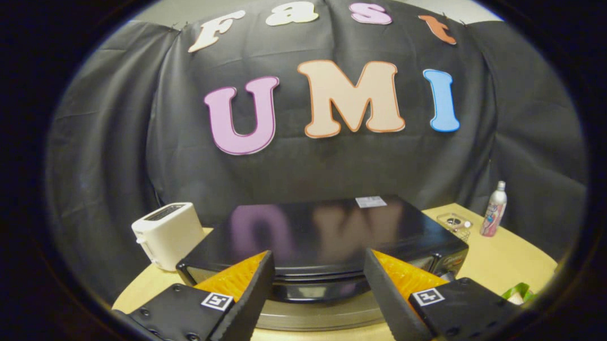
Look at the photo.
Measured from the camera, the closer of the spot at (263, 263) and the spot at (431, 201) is the spot at (263, 263).
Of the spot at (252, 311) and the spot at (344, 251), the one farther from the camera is the spot at (344, 251).
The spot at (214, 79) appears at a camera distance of twenty-three inches.
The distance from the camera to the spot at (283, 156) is twenty-five inches.
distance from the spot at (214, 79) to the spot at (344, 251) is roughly thirty inches
